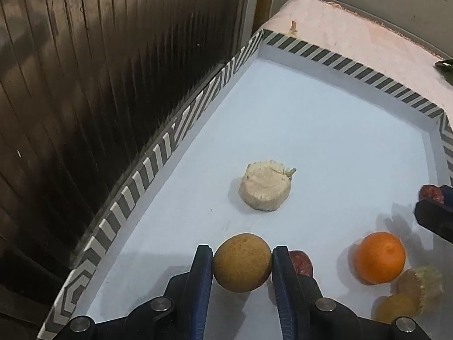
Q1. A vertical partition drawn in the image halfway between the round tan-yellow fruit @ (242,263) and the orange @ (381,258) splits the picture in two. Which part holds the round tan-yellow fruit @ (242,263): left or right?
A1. left

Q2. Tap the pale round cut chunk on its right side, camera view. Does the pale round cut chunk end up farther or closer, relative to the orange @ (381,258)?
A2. farther

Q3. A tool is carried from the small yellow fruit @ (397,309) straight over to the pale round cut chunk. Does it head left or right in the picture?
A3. left

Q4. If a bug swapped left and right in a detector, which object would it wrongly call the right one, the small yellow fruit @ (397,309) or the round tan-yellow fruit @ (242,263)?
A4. the round tan-yellow fruit

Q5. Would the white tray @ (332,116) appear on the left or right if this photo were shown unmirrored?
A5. right

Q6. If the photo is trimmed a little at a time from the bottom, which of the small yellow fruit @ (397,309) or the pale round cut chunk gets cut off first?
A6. the small yellow fruit

